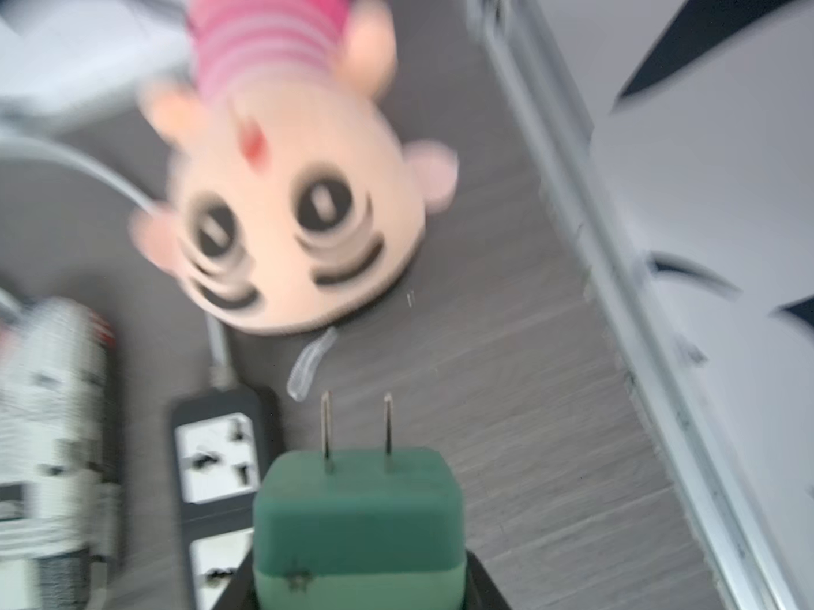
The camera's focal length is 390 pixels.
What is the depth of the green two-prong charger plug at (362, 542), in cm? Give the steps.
Physical size ≈ 3.9 cm
Endpoints: (254, 542), (464, 542)
Apparent size = 464 - 254 = 210 px
Distance from the camera = focal length · physical size / apparent size = 390 · 3.9 / 210 = 7.2 cm
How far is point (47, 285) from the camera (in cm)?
23.8
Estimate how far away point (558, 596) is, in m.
0.19
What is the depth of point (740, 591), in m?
0.19
